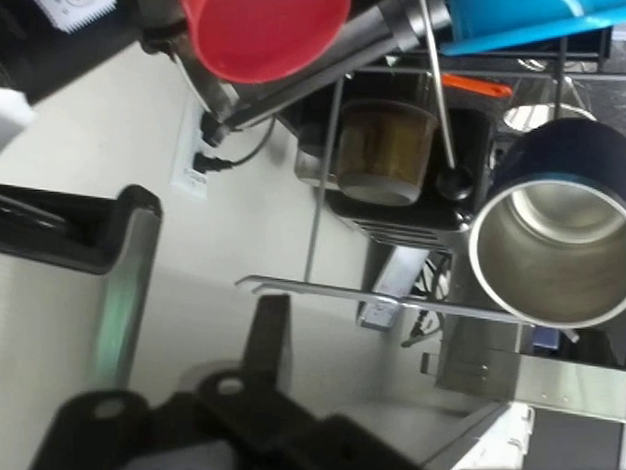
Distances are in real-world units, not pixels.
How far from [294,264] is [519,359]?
77.6cm

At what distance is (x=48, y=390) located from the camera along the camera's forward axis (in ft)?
0.945

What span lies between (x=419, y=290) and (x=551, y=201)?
1.391 metres

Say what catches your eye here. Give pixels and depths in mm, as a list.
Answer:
- mug (582, 157): 352 mm

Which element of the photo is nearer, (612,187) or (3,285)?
(3,285)

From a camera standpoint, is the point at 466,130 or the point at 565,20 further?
the point at 466,130

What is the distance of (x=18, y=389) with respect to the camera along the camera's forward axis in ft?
0.900

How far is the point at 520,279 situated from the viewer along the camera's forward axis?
396 millimetres

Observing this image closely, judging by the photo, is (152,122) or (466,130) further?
(466,130)

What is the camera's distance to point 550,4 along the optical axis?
28.5cm

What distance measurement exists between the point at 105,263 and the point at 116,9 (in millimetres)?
227

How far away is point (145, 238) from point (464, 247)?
0.881 meters

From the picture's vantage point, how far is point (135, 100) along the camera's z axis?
650 millimetres

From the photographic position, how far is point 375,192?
2.563 ft

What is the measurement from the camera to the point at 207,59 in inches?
12.70

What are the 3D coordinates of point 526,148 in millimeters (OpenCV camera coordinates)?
(121, -49, 379)

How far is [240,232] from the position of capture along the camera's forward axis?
0.866 metres

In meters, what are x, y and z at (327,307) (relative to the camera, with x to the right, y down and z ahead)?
(0.027, 0.132, 1.235)
